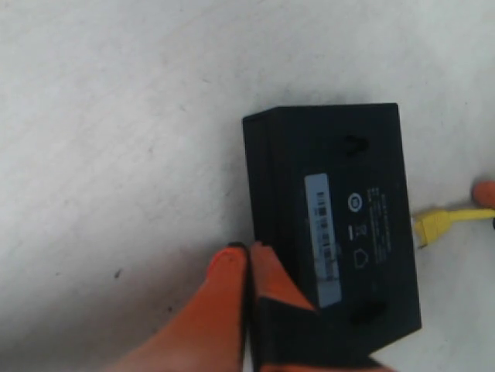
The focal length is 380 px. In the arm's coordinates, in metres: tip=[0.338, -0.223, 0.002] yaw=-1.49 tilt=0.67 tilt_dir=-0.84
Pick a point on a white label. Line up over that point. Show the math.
White label: at (322, 236)
Spot straight below the gripper: (230, 262)
Error right in the image ≈ 0.018 m
Error up in the image ≈ 0.012 m
Image right, in the arm's axes = (cos(yaw), sin(yaw)) = (cos(-1.49), sin(-1.49)) = (0.081, -0.997)
Image up, in the arm's axes = (-sin(yaw), cos(yaw)) = (0.997, 0.081)
Move = error right · image right + error up · image up = 0.018 · (0.081, -0.997) + 0.012 · (0.997, 0.081) = (0.013, -0.017) m
Goal = tip + move = (0.338, -0.223) + (0.013, -0.017) = (0.351, -0.240) m
Distance to move = √(0.013² + (-0.017)²) = 0.021 m
Lined up to begin with (within 0.02 m)? 0.021 ≥ 0.02, so no
